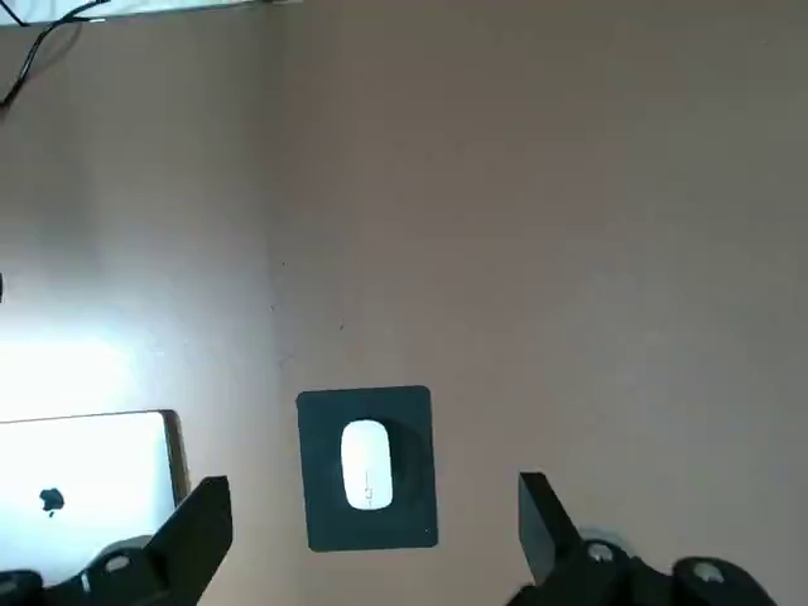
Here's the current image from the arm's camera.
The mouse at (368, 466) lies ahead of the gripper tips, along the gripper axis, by 40.6 cm.
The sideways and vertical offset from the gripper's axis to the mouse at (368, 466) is 3.8 cm left and 18.5 cm down.
